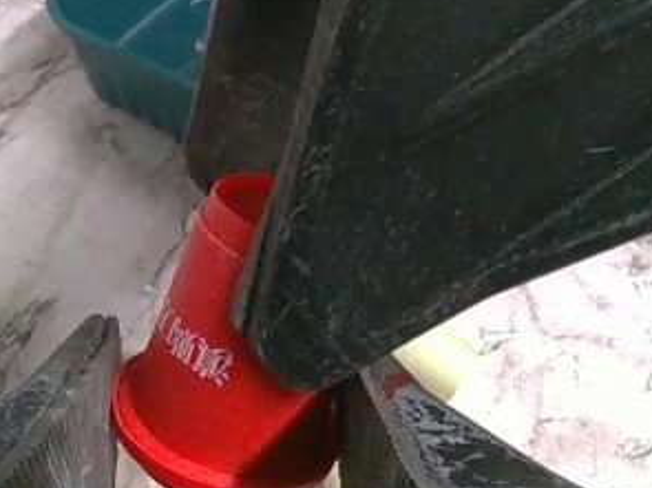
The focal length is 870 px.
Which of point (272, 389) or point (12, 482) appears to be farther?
point (272, 389)

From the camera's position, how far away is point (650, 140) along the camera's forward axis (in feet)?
0.344

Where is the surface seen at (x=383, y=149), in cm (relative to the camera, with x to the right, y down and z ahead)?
(0.6, -1.1, 9.7)

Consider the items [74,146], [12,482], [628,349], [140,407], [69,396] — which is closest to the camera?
[12,482]

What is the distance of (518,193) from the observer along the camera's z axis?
0.104 m

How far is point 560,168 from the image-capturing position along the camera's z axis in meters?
0.104

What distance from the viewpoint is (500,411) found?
367mm

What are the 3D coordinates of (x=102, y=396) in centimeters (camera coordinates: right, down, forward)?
(-3.1, 2.1, 11.7)

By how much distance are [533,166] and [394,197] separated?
0.017 meters

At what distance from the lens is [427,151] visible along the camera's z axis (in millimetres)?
99

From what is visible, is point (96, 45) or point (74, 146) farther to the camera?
point (74, 146)

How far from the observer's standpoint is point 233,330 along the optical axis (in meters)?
0.116

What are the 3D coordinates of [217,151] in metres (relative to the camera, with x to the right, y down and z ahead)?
(-0.020, -0.017, 0.158)

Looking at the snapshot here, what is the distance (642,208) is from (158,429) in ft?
0.233

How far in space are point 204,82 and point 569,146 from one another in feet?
0.236

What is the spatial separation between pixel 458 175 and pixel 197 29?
450 mm

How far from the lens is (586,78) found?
0.325 feet

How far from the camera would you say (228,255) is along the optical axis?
11.5cm

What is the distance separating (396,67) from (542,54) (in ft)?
0.050

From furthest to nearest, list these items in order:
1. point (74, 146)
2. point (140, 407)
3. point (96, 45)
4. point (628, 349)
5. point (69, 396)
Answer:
point (74, 146)
point (96, 45)
point (628, 349)
point (140, 407)
point (69, 396)

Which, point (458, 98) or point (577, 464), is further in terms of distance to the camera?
point (577, 464)

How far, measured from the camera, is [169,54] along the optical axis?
51.0 cm
